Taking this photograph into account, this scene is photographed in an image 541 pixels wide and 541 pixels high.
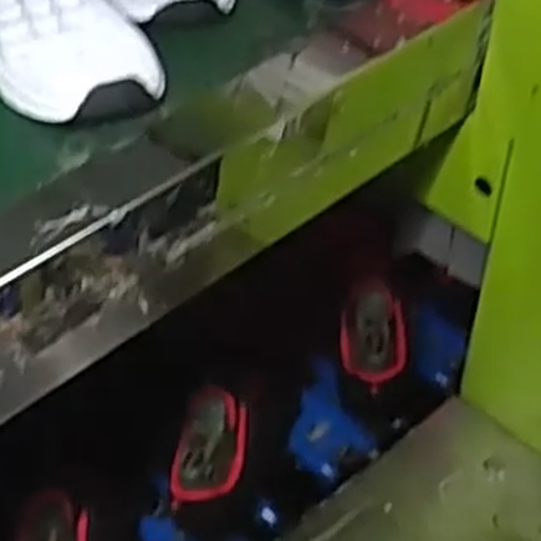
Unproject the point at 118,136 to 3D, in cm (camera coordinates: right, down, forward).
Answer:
(-7.8, -6.8, 49.4)

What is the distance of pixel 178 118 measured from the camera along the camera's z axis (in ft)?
1.63

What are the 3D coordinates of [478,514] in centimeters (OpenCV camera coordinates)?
(15.0, 17.7, 70.5)

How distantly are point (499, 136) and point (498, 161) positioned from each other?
0.02 metres

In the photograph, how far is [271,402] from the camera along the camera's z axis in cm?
78.6

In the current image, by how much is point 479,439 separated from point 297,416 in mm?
149

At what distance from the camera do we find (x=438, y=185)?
0.68 metres

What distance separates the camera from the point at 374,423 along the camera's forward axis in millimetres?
806

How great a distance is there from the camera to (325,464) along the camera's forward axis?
77.9cm

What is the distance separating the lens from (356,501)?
0.72 meters

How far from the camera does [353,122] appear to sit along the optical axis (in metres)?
0.54

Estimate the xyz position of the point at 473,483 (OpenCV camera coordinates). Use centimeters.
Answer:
(15.1, 15.9, 72.5)

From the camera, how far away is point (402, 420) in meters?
0.81

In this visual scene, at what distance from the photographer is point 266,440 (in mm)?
777
